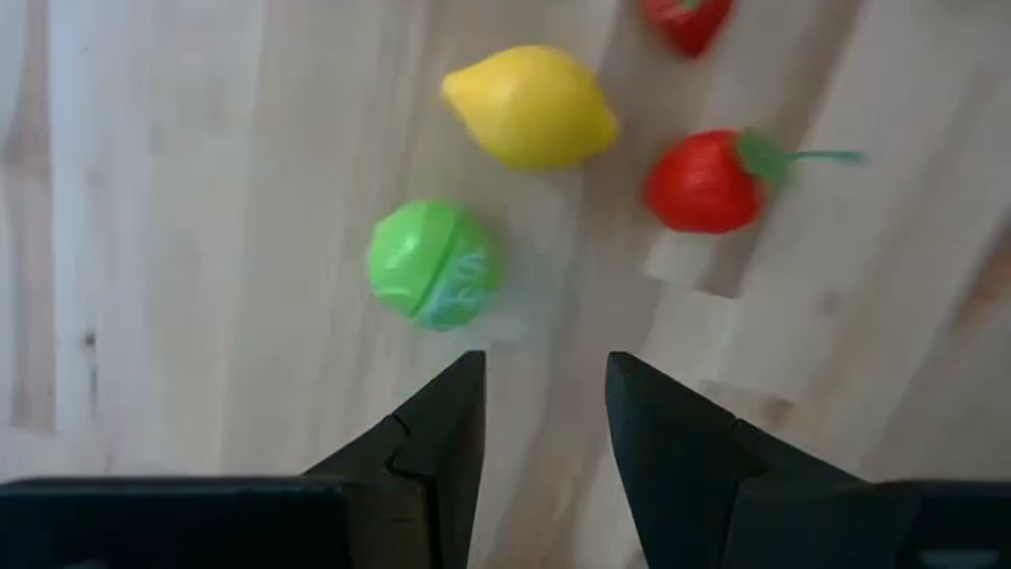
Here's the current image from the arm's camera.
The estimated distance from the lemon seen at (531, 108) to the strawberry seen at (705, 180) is 66 mm.
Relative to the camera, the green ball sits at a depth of 184 mm.
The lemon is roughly 46 mm across.
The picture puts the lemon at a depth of 169 mm.
